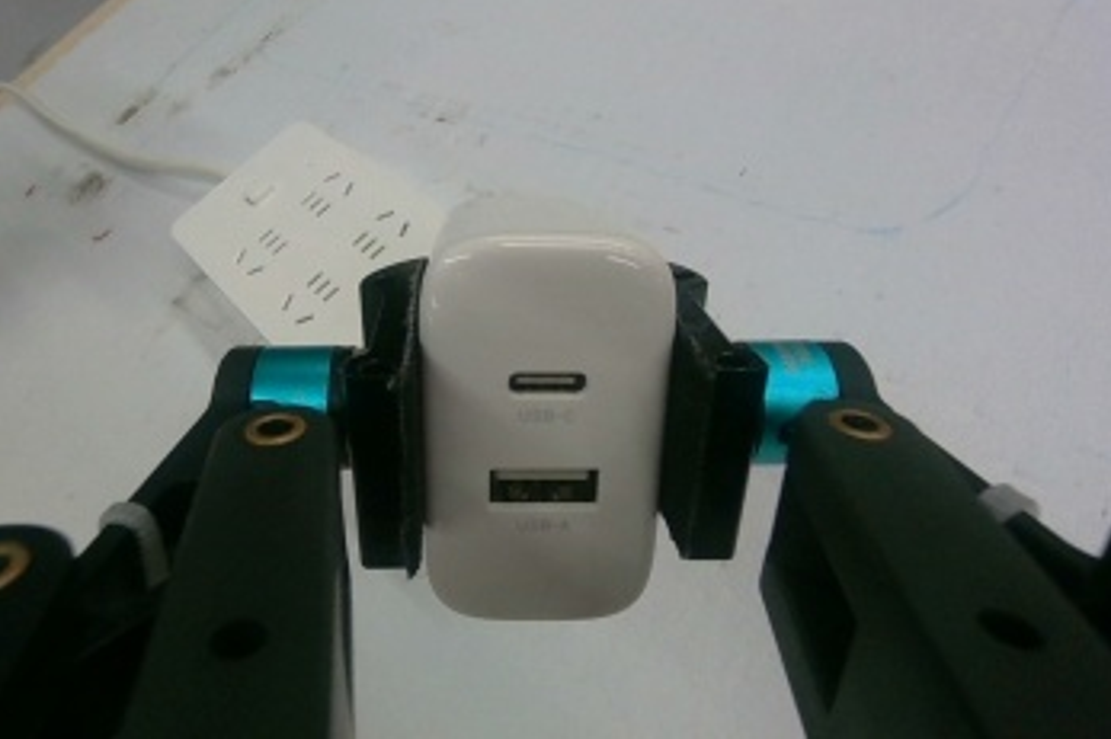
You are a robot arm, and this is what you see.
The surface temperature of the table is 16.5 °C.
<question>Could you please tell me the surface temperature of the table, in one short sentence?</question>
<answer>The table's surface temperature is 16.5 °C.</answer>
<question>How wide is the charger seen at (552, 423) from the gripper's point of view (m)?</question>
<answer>Roughly 0.033m</answer>
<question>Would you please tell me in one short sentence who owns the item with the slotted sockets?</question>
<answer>I can't tell who owns it from the photo.</answer>
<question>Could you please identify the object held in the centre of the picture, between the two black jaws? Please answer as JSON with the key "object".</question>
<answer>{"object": "USB charger"}</answer>
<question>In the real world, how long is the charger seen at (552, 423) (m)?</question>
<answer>Roughly 0.061m</answer>
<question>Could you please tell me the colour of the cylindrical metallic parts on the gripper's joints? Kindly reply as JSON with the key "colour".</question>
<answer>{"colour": "turquoise"}</answer>
